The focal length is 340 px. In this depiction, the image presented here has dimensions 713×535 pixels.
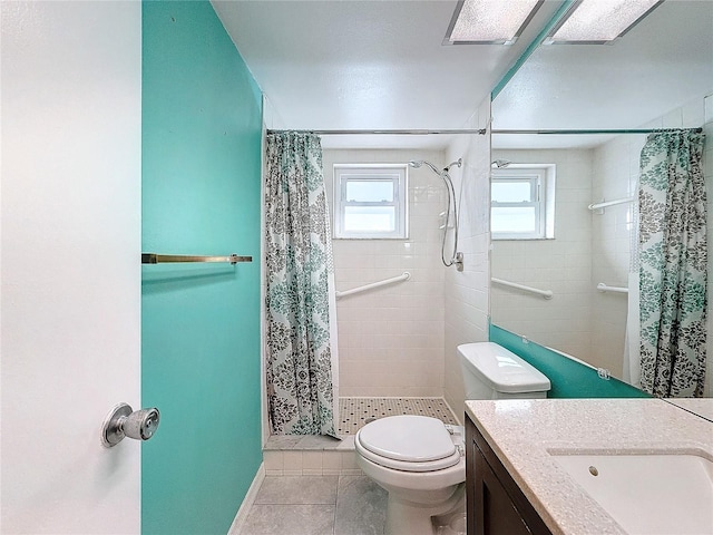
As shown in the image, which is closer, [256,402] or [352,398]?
[256,402]

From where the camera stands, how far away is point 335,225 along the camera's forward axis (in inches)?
112

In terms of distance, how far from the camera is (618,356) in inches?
41.3

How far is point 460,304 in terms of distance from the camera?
2471 millimetres

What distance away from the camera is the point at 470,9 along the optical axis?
49.6 inches

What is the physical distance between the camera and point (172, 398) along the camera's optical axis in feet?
3.31

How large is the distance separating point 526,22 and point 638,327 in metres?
1.14

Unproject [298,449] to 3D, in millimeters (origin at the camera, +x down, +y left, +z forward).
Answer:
(1051, 338, 1968)

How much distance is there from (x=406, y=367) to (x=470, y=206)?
1.41 m

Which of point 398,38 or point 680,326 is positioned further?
point 398,38

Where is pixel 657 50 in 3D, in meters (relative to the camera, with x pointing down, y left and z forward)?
(-0.59, -0.83, 0.94)

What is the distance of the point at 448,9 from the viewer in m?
1.28

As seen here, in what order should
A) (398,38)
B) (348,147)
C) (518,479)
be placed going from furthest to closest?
(348,147) > (398,38) > (518,479)

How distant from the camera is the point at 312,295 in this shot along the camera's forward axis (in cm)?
203

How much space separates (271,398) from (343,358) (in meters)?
0.86

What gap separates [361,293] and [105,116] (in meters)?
2.36

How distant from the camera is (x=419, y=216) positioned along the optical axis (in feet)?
9.27

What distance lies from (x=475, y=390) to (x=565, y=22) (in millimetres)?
1569

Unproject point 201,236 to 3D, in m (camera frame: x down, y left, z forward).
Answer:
(-0.11, 0.54, 1.19)

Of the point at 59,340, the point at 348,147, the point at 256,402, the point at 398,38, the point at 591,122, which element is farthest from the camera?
the point at 348,147

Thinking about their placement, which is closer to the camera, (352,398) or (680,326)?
(680,326)

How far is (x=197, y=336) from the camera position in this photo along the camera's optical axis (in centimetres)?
117

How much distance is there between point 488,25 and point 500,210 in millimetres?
848
